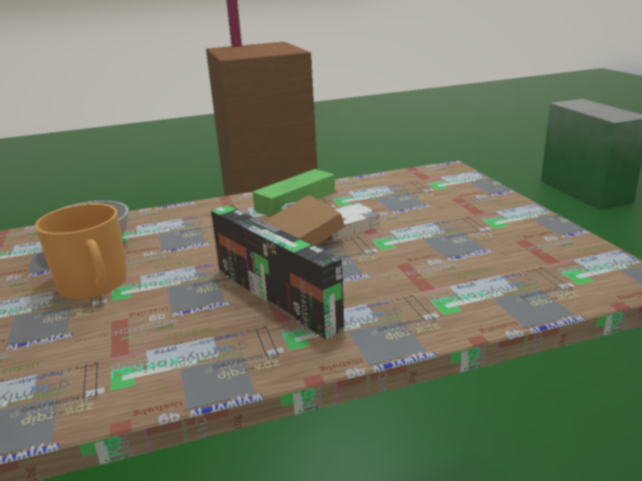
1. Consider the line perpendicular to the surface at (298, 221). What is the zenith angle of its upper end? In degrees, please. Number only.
16
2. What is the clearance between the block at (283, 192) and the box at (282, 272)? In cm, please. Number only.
15.7
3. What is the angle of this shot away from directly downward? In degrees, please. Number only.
65
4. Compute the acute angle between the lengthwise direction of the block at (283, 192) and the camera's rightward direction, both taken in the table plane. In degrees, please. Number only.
45
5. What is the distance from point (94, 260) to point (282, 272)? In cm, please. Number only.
21.5
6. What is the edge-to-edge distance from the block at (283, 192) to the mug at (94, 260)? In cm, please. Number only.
23.5
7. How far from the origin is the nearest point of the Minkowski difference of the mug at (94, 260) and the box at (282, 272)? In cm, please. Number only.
11.2
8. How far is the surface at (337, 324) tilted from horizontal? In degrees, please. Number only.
90
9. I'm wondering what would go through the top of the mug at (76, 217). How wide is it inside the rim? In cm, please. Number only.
8.7
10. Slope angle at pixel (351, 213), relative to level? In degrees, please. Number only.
0
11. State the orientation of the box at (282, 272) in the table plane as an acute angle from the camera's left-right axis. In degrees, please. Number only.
50
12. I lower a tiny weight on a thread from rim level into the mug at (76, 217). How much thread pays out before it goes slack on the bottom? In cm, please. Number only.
7.9
